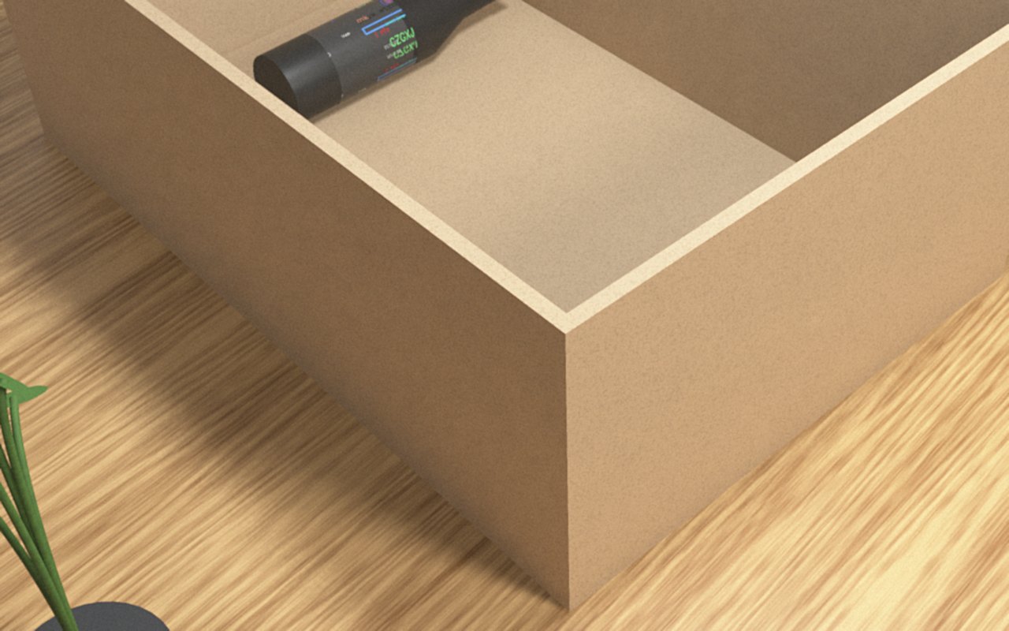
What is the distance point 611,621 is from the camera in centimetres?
83.8

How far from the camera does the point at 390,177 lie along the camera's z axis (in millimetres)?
1121

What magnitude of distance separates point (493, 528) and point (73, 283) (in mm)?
377

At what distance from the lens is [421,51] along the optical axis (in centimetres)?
119.4

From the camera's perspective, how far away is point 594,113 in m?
1.167

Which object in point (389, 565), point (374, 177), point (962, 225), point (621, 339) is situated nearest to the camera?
point (621, 339)

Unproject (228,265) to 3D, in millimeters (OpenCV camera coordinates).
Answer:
(-183, -33, 997)

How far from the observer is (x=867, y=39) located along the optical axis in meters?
0.999

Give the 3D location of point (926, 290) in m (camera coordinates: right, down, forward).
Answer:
(0.265, -0.016, 0.949)

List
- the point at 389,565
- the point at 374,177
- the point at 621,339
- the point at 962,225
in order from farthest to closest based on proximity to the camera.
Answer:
the point at 962,225 > the point at 389,565 > the point at 374,177 > the point at 621,339

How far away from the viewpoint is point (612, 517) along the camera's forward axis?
819 mm

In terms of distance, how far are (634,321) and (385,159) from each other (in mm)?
453

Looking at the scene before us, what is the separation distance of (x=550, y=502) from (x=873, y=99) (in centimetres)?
40.4

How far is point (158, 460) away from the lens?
0.936 meters

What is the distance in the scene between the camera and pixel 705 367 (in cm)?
80.1

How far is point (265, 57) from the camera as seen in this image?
1.137 m

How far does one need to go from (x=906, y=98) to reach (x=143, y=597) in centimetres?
50.7

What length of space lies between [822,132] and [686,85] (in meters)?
0.135

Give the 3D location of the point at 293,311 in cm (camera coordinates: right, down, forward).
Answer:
(-13.2, -0.2, 94.6)

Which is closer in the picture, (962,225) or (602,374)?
(602,374)

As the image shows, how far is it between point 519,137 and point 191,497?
1.296 ft

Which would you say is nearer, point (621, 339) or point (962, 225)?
point (621, 339)
